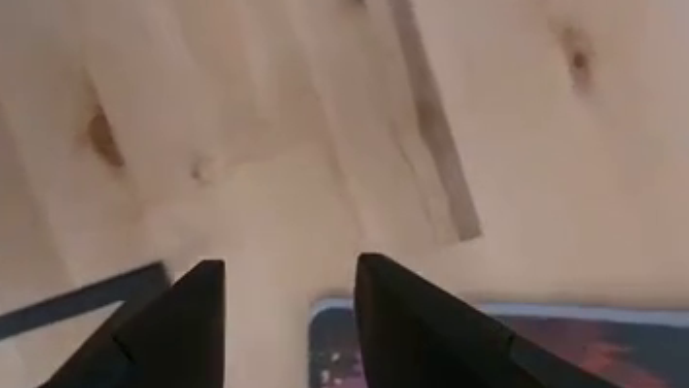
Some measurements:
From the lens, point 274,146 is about 25.6 centimetres away.
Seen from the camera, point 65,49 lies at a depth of 24.8 centimetres.
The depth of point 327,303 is 26.6 centimetres.
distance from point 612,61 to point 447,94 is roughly 5.9 centimetres
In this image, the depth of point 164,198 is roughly 26.2 centimetres.
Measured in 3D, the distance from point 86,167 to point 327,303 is 11.9 centimetres.
